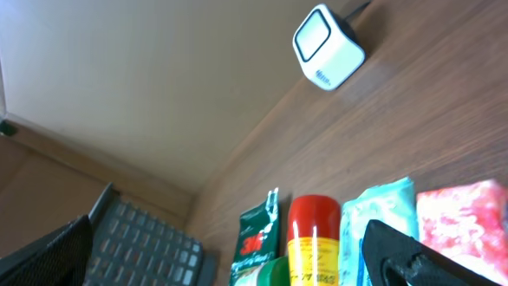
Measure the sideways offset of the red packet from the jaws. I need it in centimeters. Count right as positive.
15.3
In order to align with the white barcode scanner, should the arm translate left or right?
right
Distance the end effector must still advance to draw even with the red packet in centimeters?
7.0
